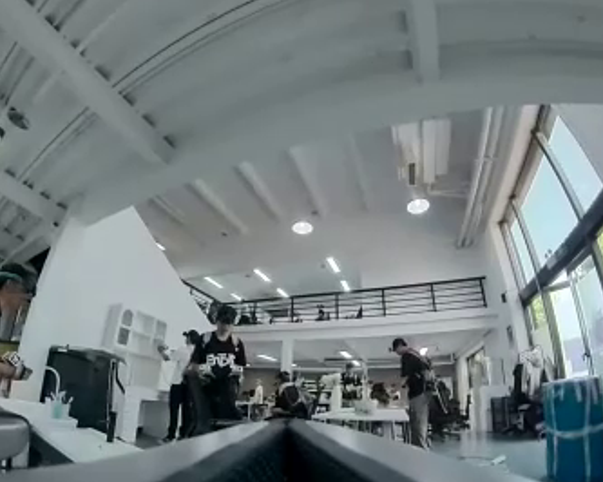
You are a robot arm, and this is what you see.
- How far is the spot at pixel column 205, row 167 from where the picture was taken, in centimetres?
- Around 200 centimetres.
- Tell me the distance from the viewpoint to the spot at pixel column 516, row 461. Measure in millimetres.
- Around 2140 millimetres.
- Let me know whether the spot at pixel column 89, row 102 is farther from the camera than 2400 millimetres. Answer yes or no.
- No.
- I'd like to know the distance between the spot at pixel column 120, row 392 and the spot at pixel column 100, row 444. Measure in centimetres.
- Around 149 centimetres.
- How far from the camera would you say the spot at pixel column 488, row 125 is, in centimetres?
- Around 405 centimetres.
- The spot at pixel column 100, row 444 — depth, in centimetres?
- Around 102 centimetres.
